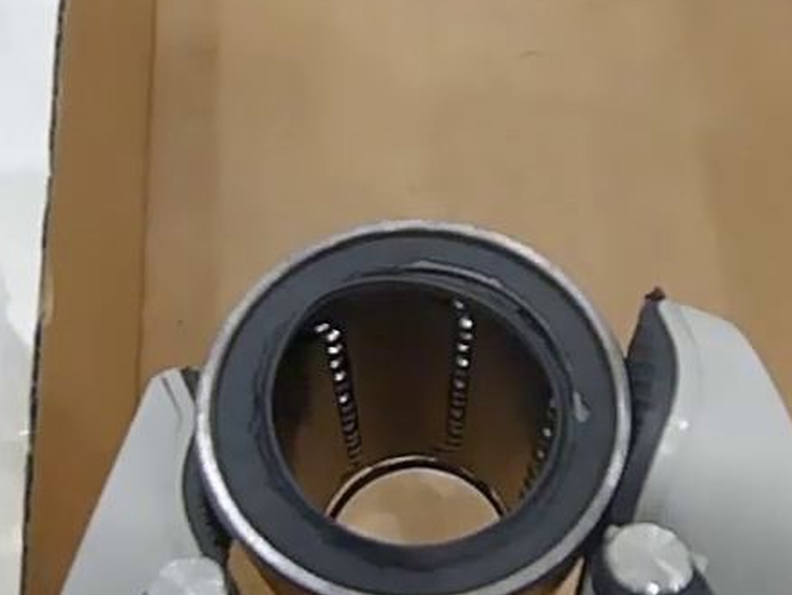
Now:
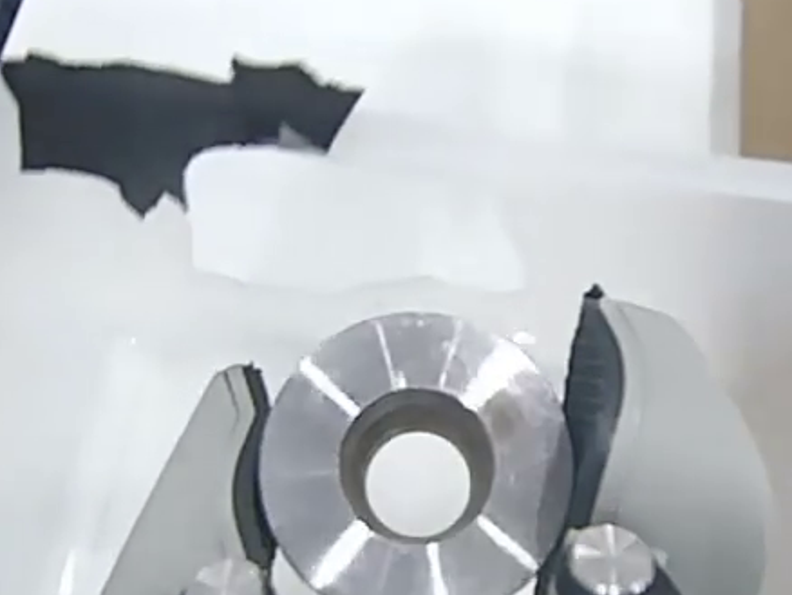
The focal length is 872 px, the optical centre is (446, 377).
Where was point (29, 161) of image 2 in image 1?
out of view
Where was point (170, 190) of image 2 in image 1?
out of view
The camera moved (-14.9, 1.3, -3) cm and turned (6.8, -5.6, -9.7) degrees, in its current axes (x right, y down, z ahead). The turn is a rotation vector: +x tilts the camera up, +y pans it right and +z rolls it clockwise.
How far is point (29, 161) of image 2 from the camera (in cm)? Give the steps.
Match in image 1: out of view, so can't triangulate
Depth by eye ≈ 18.1 cm
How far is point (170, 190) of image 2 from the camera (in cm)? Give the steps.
Match in image 1: out of view, so can't triangulate
Depth by eye ≈ 18.3 cm
